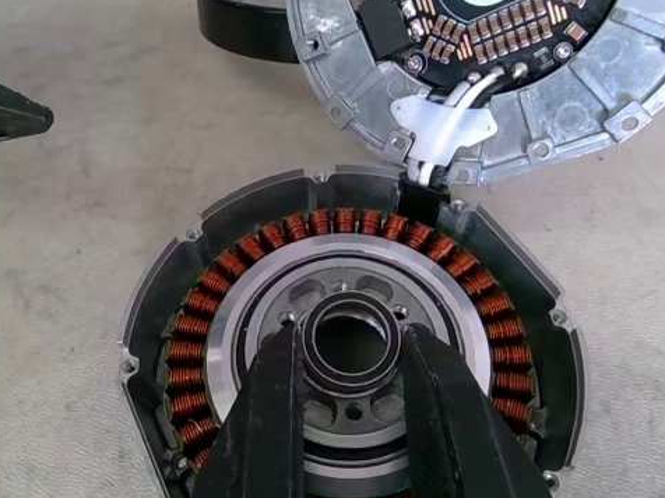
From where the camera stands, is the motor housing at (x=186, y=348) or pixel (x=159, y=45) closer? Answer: The motor housing at (x=186, y=348) is closer to the camera.
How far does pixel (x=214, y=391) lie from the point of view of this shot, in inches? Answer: Around 3.8 inches.
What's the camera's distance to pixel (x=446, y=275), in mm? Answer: It's 105 millimeters away.
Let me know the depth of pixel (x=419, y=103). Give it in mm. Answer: About 122 millimeters.
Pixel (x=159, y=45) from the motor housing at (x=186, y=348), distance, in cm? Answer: Around 13.9 centimeters, point to point.
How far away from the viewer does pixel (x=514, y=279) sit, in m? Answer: I'd say 0.109 meters.
